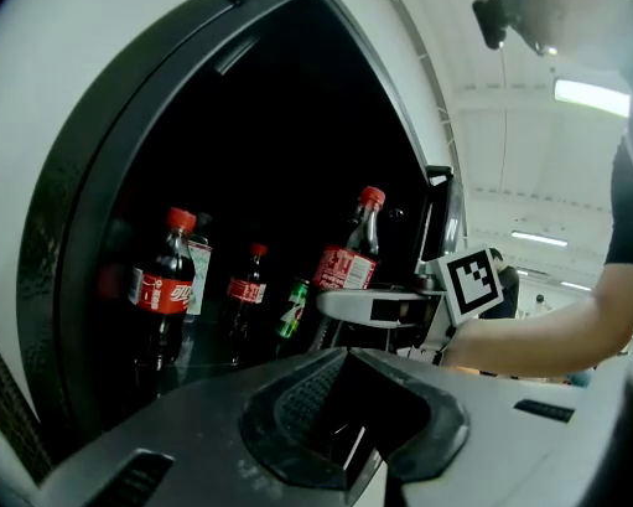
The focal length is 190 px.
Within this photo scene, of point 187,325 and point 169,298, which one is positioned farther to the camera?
point 187,325

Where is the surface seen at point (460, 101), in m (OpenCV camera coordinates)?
(1.270, -1.453, 1.150)

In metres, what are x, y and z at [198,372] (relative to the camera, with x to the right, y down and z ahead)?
(-0.188, 0.181, 0.241)

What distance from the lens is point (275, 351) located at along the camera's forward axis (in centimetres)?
31.8

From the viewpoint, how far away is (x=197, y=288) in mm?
269

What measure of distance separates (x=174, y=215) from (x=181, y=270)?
0.050 metres

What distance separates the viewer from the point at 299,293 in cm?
33.6

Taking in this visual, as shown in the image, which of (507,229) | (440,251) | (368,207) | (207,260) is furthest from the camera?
(507,229)

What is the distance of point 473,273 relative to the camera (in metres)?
0.142

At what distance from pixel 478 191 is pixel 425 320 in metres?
3.577

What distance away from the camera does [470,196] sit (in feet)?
8.134

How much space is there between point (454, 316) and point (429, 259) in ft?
0.449

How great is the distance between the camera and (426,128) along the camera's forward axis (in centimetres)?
122.6

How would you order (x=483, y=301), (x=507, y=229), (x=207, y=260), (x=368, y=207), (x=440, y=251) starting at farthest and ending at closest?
1. (x=507, y=229)
2. (x=207, y=260)
3. (x=440, y=251)
4. (x=368, y=207)
5. (x=483, y=301)

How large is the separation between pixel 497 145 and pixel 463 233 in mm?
2761

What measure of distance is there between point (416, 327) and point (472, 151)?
2868 millimetres

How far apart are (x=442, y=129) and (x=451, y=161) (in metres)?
0.561

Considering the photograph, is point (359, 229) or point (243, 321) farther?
point (243, 321)

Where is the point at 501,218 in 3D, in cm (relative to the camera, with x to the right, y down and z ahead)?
(354.1, -72.4, 259.0)

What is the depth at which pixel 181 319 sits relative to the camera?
0.157 metres

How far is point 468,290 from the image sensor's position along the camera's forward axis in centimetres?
14.0

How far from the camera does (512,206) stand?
1.996 metres

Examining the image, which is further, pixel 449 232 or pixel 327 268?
pixel 449 232
